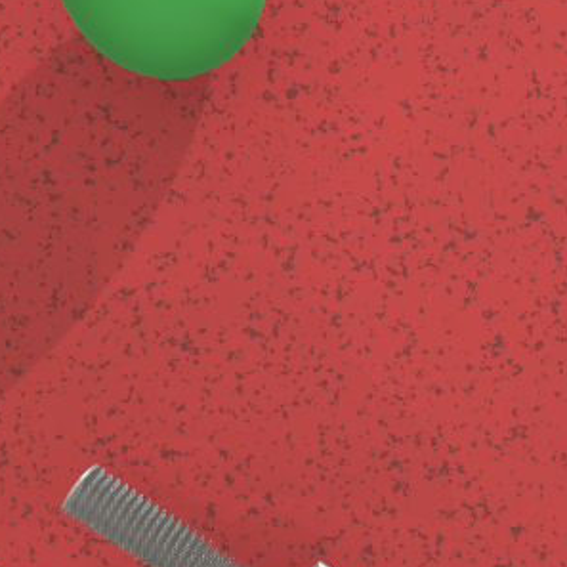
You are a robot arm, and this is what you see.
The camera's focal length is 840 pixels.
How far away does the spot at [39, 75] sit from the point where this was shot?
20.3 cm.
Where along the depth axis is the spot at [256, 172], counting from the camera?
19.6 cm.
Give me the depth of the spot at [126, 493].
17.2 cm.
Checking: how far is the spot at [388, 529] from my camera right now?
18.3 cm.
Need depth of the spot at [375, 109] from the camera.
19.6 cm.
